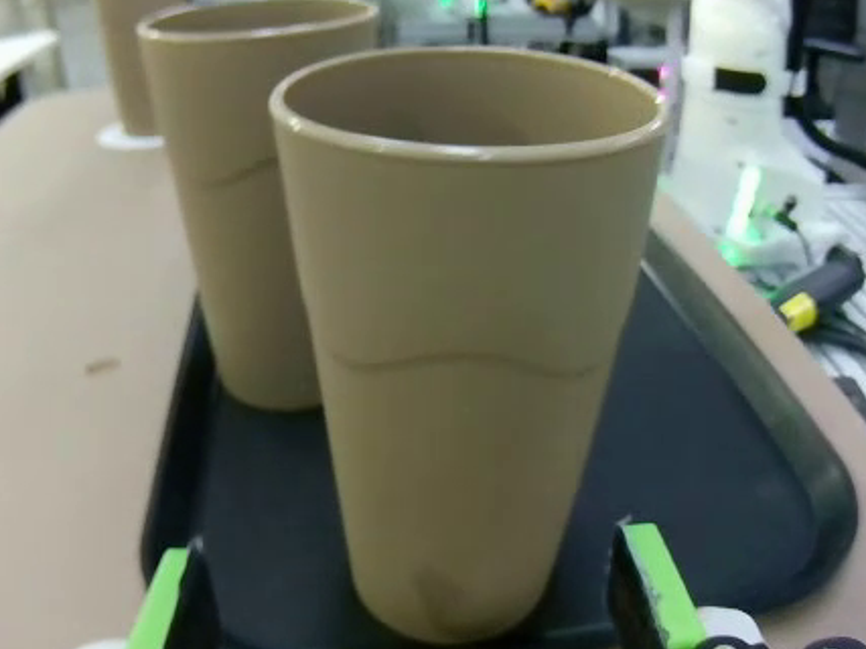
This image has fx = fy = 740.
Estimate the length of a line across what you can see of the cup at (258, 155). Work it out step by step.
Real span ≈ 16.7 cm
Edge pixels: (258, 1), (258, 406)
Span in the image = 406 − 1 = 405 px
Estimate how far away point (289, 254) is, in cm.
25.9
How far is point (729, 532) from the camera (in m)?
0.230
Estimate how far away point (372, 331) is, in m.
0.145
